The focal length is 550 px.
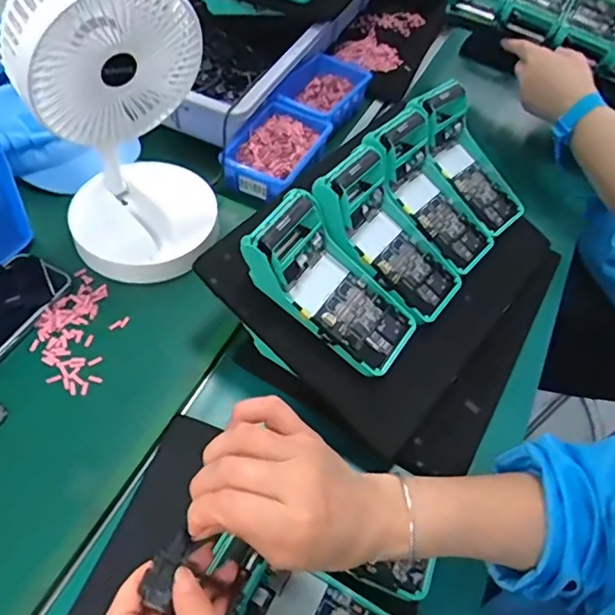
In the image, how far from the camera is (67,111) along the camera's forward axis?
1.529 ft

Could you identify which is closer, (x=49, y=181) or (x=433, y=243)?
(x=433, y=243)

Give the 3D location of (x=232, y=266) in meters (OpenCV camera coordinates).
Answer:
(-0.069, -0.037, 0.503)

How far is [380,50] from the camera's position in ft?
2.950

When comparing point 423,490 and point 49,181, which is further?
point 49,181

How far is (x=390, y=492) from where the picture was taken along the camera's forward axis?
37.8cm

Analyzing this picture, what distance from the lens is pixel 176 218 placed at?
0.625 metres

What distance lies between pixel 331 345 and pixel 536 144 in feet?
1.737

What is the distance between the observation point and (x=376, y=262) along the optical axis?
54.8 centimetres

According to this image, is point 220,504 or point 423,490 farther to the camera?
point 423,490

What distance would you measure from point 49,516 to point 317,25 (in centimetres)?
70.4

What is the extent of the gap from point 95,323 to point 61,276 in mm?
66

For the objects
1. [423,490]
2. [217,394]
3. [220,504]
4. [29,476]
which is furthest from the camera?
[217,394]

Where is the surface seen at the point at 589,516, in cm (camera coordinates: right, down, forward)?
(20.2, 15.0, 39.5)

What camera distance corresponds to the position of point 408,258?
1.822ft

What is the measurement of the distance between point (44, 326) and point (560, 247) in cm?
73.9

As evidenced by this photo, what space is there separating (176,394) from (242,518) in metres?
0.236

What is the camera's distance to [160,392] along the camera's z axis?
521mm

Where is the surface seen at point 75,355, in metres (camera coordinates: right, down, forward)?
(-0.223, 0.047, 0.530)

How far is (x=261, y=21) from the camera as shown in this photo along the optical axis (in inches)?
32.51

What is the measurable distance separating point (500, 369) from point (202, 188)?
1.265ft

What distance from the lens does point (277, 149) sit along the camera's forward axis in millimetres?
707

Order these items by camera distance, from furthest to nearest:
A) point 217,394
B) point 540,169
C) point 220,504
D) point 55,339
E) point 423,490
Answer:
point 540,169
point 217,394
point 55,339
point 423,490
point 220,504
